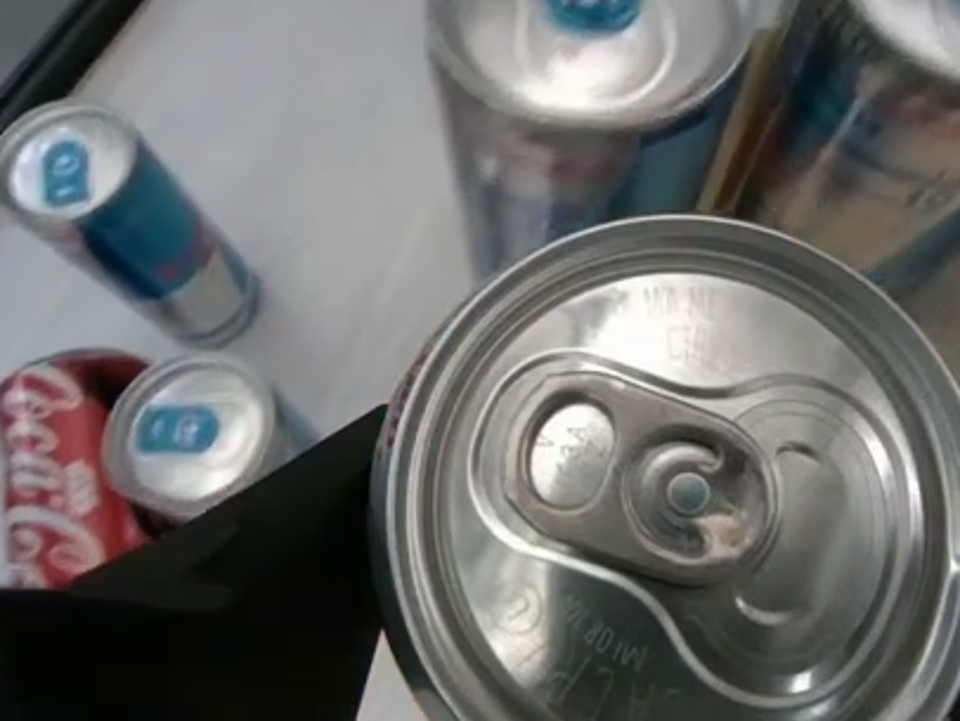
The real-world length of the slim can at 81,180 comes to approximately 13.6 centimeters.
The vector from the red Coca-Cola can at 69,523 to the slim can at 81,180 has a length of 13.0 centimeters.
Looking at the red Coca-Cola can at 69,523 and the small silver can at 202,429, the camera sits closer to the small silver can.
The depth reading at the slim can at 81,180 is 27.1 centimeters.
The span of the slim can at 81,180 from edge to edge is 4.9 centimeters.
